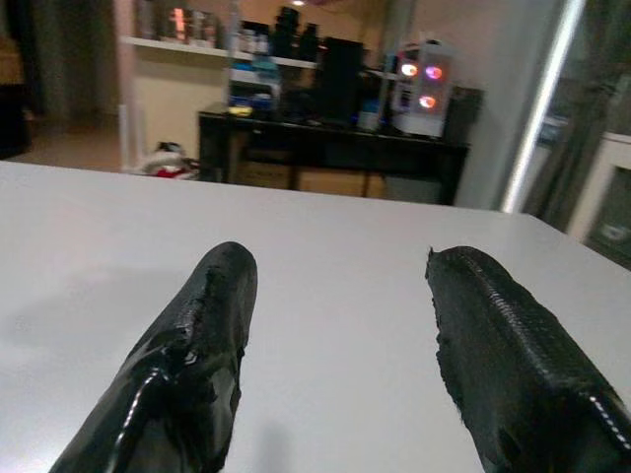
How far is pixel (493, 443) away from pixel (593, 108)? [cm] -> From pixel (493, 443) to pixel (593, 108) it is 151 cm.
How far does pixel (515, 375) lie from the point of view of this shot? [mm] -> The camera is separated from pixel (515, 375) by 65 mm.
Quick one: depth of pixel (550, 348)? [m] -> Looking through the camera, pixel (550, 348) is about 0.06 m away.
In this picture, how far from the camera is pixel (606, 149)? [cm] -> The range from the camera to pixel (606, 149) is 97 cm.
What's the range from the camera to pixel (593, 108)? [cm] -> Pixel (593, 108) appears at a camera distance of 125 cm.
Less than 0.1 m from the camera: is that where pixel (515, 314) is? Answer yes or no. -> yes
